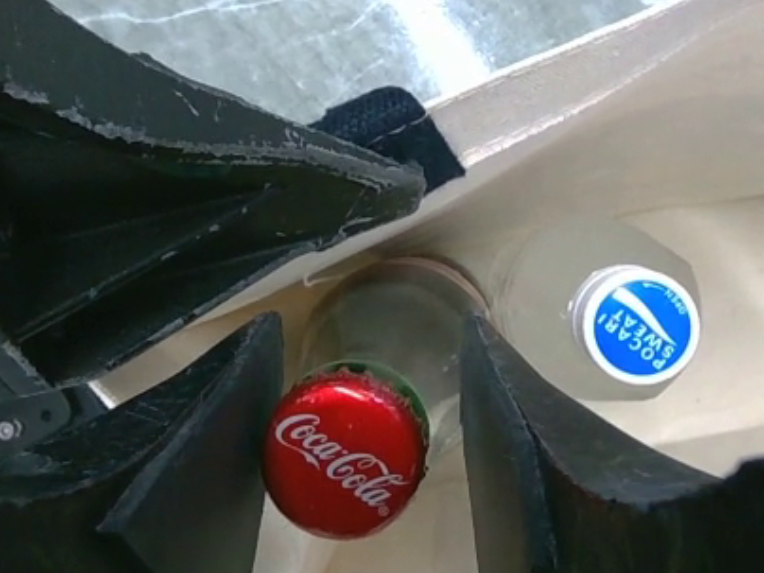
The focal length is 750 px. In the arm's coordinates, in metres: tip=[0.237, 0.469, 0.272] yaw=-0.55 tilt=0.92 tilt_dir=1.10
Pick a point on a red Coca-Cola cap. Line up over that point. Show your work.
Red Coca-Cola cap: pixel (345, 458)
Where the gripper would land: (367, 329)
Error right in the picture ~ 0.001 m
Error up in the picture ~ -0.018 m
Picture right, in the arm's axes = (cos(yaw), sin(yaw)) = (cos(-0.55), sin(-0.55)) = (0.853, -0.523)
Picture up, in the arm's axes = (-sin(yaw), cos(yaw)) = (0.523, 0.853)
Move = error right * picture right + error up * picture up = 0.001 * (0.853, -0.523) + (-0.018) * (0.523, 0.853) = (-0.009, -0.016) m
Goal = tip + move = (0.237, 0.469) + (-0.009, -0.016) = (0.228, 0.453) m
Distance to move = sqrt((-0.009)**2 + (-0.016)**2) = 0.018 m
Lined up already (within 0.02 m)? 0.018 < 0.02, so yes
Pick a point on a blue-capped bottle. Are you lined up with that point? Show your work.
Blue-capped bottle: pixel (596, 303)
Where the gripper would land: (367, 329)
Error right in the picture ~ 0.052 m
Error up in the picture ~ 0.004 m
Picture right, in the arm's axes = (cos(yaw), sin(yaw)) = (cos(-0.55), sin(-0.55)) = (0.853, -0.523)
Picture up, in the arm's axes = (-sin(yaw), cos(yaw)) = (0.523, 0.853)
Move = error right * picture right + error up * picture up = 0.052 * (0.853, -0.523) + 0.004 * (0.523, 0.853) = (0.046, -0.024) m
Goal = tip + move = (0.237, 0.469) + (0.046, -0.024) = (0.283, 0.445) m
Distance to move = sqrt(0.046**2 + (-0.024)**2) = 0.052 m
Lined up (within 0.02 m)? 0.052 >= 0.02, so no
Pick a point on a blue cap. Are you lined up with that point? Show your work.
Blue cap: pixel (634, 312)
Where the gripper would land: (367, 329)
Error right in the picture ~ 0.061 m
Error up in the picture ~ 0.001 m
Picture right, in the arm's axes = (cos(yaw), sin(yaw)) = (cos(-0.55), sin(-0.55)) = (0.853, -0.523)
Picture up, in the arm's axes = (-sin(yaw), cos(yaw)) = (0.523, 0.853)
Move = error right * picture right + error up * picture up = 0.061 * (0.853, -0.523) + 0.001 * (0.523, 0.853) = (0.053, -0.031) m
Goal = tip + move = (0.237, 0.469) + (0.053, -0.031) = (0.290, 0.438) m
Distance to move = sqrt(0.053**2 + (-0.031)**2) = 0.061 m
Lined up (within 0.02 m)? 0.061 >= 0.02, so no
